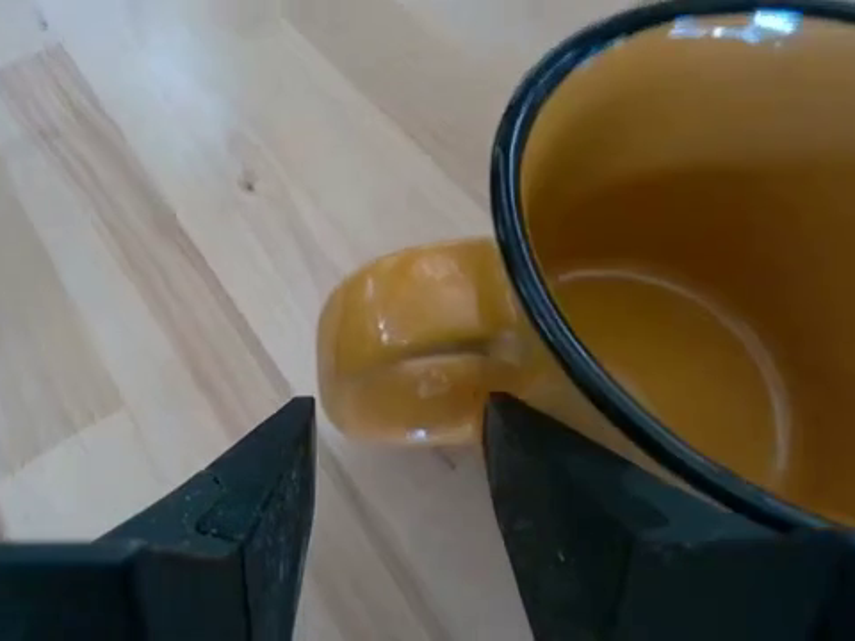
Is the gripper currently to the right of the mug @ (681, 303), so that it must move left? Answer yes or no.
No.
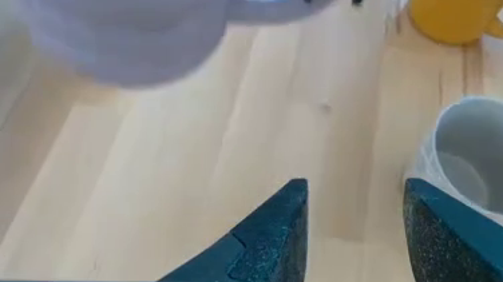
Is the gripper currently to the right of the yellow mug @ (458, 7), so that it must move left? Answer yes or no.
No.
